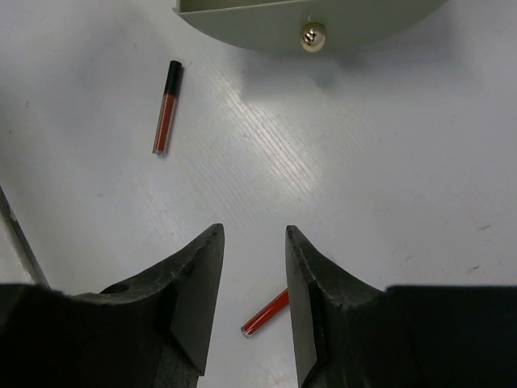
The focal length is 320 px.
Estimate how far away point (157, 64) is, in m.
0.359
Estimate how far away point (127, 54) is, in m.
0.370
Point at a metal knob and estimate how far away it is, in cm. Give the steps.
Location: (313, 38)
Edges: (300, 37), (325, 37)
Size in pixels = 325 - 300 = 25 px
Real size ~ 2.0 cm
Depth = focal length * real size / size in pixels = 320 * 2.0 / 25 = 25.6 cm
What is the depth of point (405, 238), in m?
0.282
